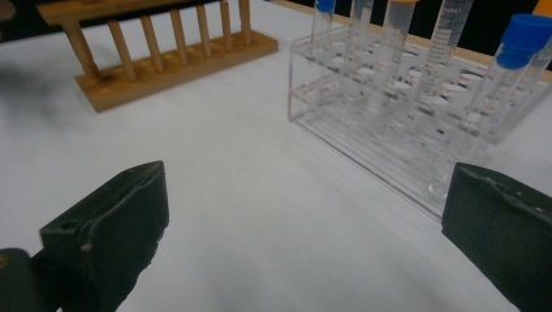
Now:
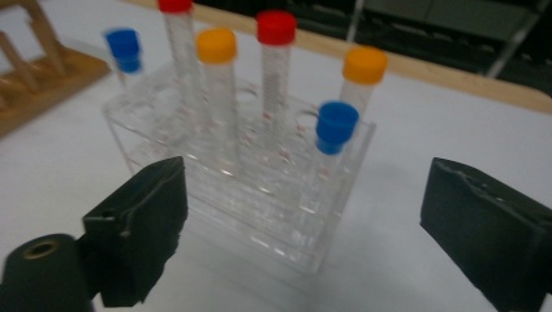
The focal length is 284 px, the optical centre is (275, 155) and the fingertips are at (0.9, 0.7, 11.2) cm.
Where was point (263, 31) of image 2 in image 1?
out of view
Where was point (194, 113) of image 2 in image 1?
[360, 57]
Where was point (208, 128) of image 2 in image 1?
[373, 66]
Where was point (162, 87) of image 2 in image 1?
[336, 40]
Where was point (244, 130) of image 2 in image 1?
[403, 73]
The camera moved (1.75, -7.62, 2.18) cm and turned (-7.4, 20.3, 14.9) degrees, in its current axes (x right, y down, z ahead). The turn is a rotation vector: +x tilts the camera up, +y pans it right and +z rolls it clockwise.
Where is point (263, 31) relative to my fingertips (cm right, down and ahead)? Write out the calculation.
Match in image 1: out of view, so can't triangulate
Depth by eye ≈ 14.4 cm
Right of the camera = (x - centre x) · depth / focal length = (263 - 275) · 14.4 / 284 = -0.6 cm
Down from the camera = (y - centre y) · depth / focal length = (31 - 155) · 14.4 / 284 = -6.3 cm
From the fingertips = (right, down, depth) - fingertips = (-0.6, -6.3, 14.4) - (0.9, 0.7, 11.2) = (-1.5, -7.0, 3.2) cm
If I closed now, would that point be between the fingertips? no
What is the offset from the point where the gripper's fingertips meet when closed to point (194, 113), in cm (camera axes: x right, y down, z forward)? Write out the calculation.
Match in image 1: (360, 57)
Lens distortion: small
Corrected for the turn = (360, 57) rotated by (7.4, -20.3, -14.9) degrees = (226, 11)
Parallax in y = 11 - 113 = -102 px
Pixels from centre = 11 - 155 = -144 px
Depth = (focal length · move down - pixels from centre · move ahead) / parallax = (284 · (-7.62) - (-144) · 2.18) / (-102) = (-2164.08 - (-313.92)) / (-102) = -1850.16 / (-102) = 18.1 cm
Right of the camera = (x - centre x) · depth / focal length = (194 - 275) · 18.1 / 284 = -5.2 cm
Down from the camera = (y - centre y) · depth / focal length = (113 - 155) · 18.1 / 284 = -2.7 cm
From the fingertips = (right, down, depth) - fingertips = (-5.2, -2.7, 18.1) - (0.9, 0.7, 11.2) = (-6.1, -3.4, 6.9) cm
If I closed now, would that point be between the fingertips? no
